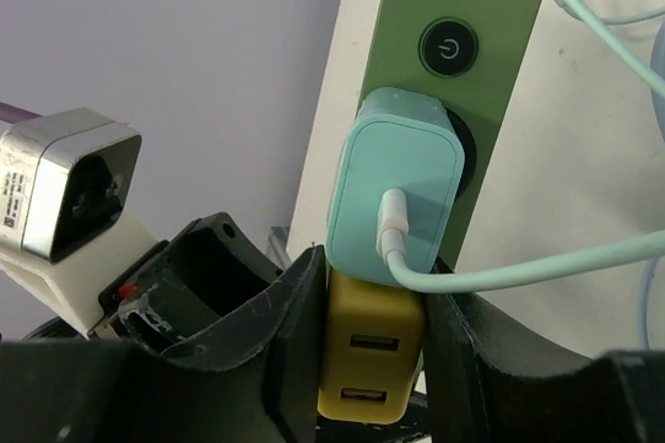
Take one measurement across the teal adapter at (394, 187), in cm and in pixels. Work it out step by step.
Physical size ≈ 2.7 cm
Edge pixels: (338, 173), (452, 202)
Size in the image = √((452 − 338)² + (202 − 173)²) = 118 px
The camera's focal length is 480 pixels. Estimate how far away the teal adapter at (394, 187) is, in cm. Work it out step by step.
Depth = focal length × physical size ÷ size in the image = 480 × 2.7 ÷ 118 = 11.0 cm
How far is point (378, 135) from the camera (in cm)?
10.9
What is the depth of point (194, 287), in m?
0.20
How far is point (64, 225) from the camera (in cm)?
15.2
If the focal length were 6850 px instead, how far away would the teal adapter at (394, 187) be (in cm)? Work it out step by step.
Depth = focal length × physical size ÷ size in the image = 6850 × 2.7 ÷ 118 = 156.7 cm
